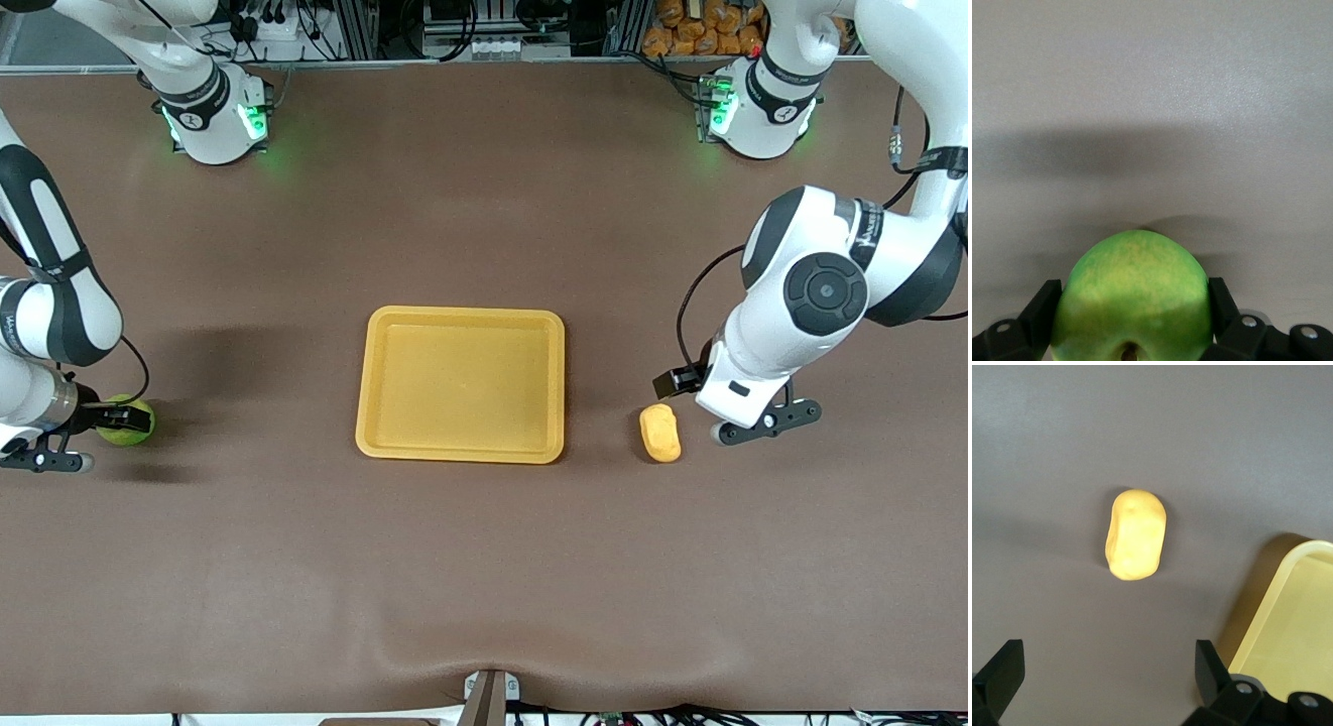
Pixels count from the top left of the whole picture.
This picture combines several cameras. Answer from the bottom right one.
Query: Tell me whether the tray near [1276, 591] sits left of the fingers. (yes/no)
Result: No.
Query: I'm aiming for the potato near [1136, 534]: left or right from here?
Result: Right.
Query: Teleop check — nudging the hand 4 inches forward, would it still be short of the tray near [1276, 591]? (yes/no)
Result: Yes.
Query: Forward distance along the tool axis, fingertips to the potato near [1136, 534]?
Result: 13.6 centimetres.
